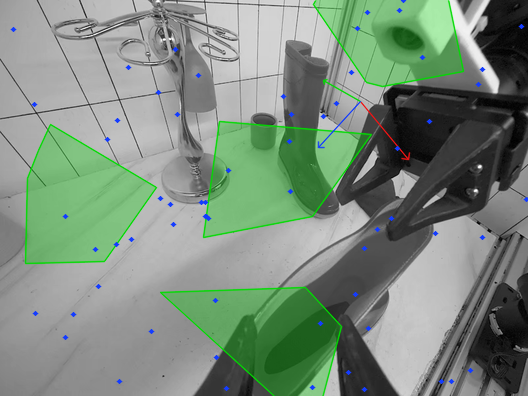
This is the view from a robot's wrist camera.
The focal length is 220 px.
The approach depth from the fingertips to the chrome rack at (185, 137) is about 37.0 cm.
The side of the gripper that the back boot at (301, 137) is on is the right.
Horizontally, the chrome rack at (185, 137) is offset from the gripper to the left.
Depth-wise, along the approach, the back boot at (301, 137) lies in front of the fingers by 42.5 cm.
